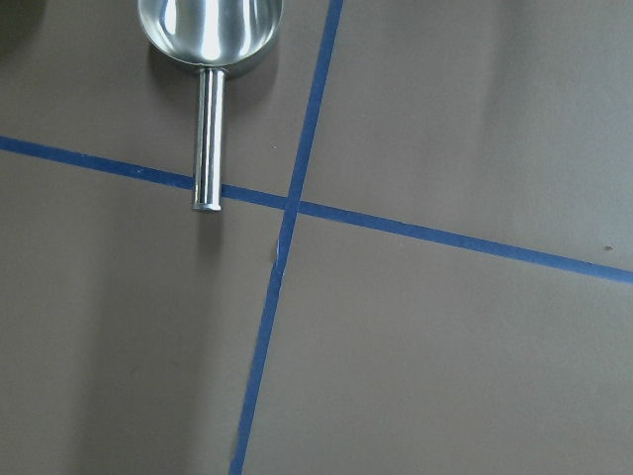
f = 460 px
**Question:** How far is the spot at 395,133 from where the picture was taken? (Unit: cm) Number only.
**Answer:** 35.7

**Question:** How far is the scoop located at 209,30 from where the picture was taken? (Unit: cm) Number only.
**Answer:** 32.6

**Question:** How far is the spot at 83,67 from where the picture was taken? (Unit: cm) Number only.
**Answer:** 34.0

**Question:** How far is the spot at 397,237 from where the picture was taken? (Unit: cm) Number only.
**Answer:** 35.9

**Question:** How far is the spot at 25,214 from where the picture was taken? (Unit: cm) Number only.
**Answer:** 34.0

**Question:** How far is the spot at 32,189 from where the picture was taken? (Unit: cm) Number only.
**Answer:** 34.0

